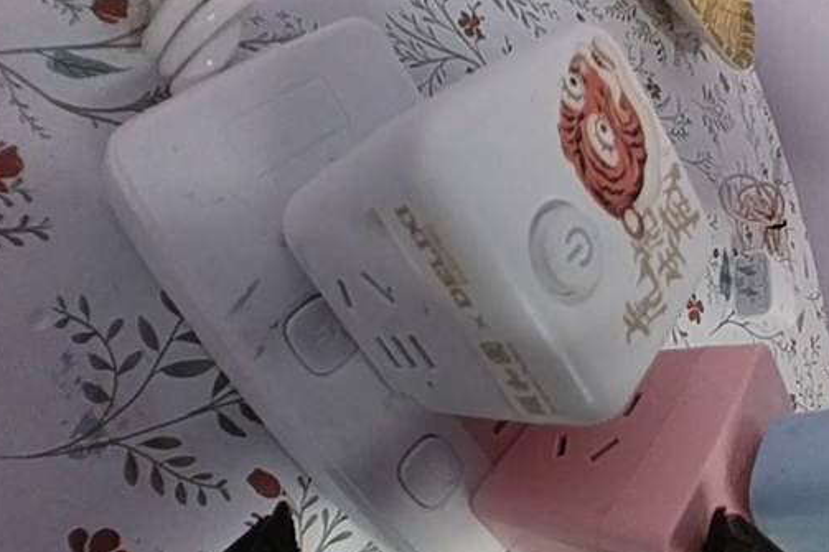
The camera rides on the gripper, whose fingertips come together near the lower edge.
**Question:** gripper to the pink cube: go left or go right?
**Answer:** It's right for the pink cube.

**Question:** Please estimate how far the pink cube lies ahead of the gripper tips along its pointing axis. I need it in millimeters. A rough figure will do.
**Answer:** Estimated 11mm.

